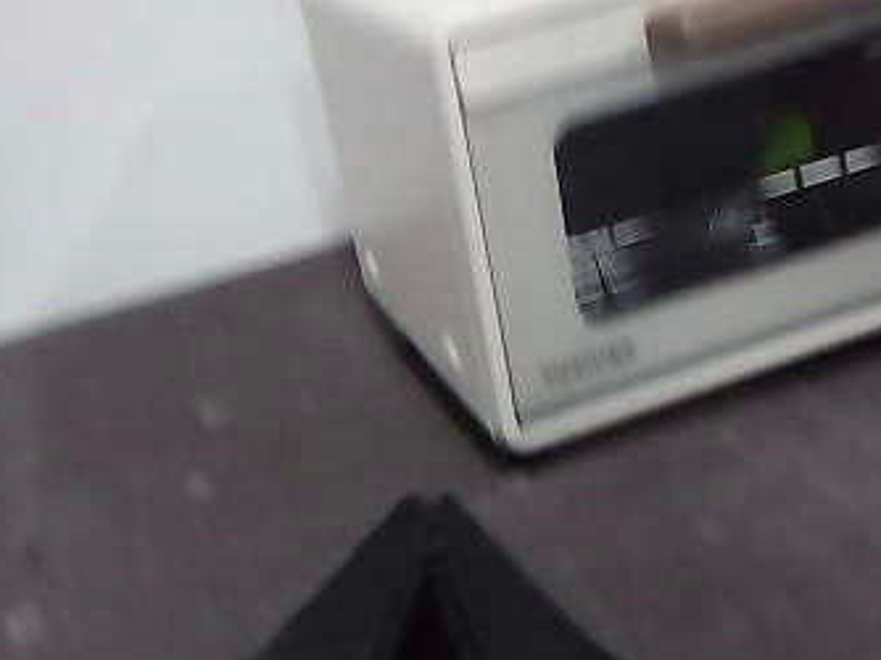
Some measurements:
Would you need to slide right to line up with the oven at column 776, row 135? Yep.
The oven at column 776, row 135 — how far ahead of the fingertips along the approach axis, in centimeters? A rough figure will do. 37 centimeters.
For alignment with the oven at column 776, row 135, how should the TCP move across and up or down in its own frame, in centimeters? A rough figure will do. Right 14 centimeters, down 4 centimeters.
